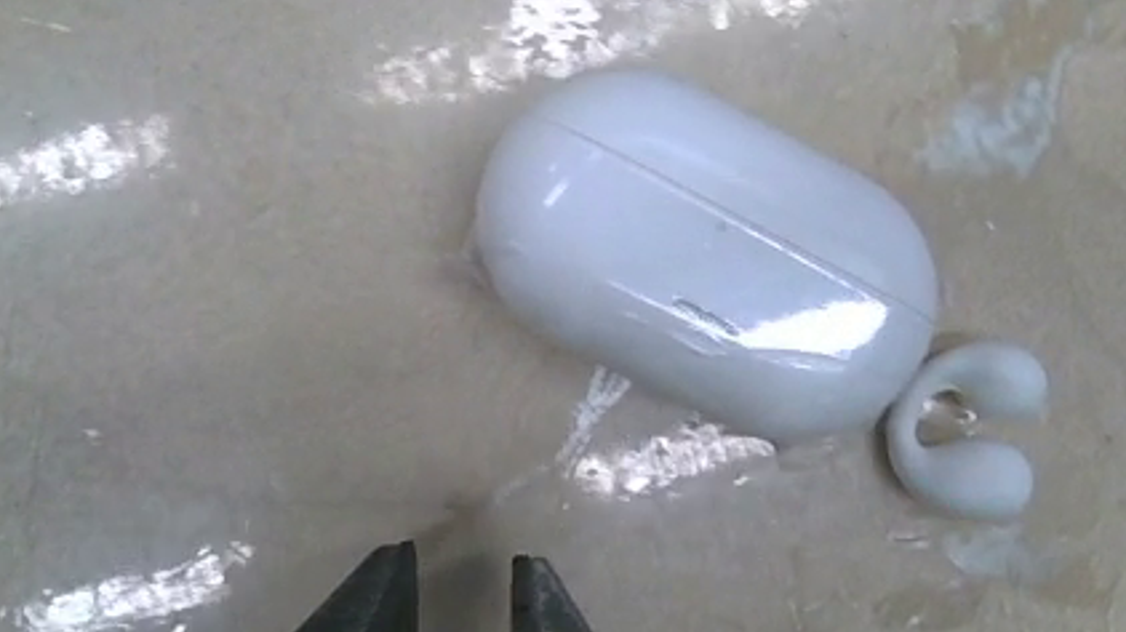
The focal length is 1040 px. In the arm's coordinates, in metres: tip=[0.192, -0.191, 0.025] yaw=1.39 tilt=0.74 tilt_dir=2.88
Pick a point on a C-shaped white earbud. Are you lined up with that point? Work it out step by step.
C-shaped white earbud: at (967, 478)
Going straight down, the gripper lands at: (457, 547)
Gap right in the image ≈ 0.078 m
Gap up in the image ≈ 0.011 m
Image right, in the arm's axes = (cos(yaw), sin(yaw)) = (cos(1.39), sin(1.39)) = (0.180, 0.984)
Image up, in the arm's axes = (-sin(yaw), cos(yaw)) = (-0.984, 0.180)
Move = gap right · image right + gap up · image up = 0.078 · (0.180, 0.984) + 0.011 · (-0.984, 0.180) = (0.003, 0.079) m
Goal = tip + move = (0.192, -0.191) + (0.003, 0.079) = (0.195, -0.112) m
Length of the move = √(0.003² + 0.079²) = 0.079 m
Lined up (within 0.02 m)? 0.079 ≥ 0.02, so no
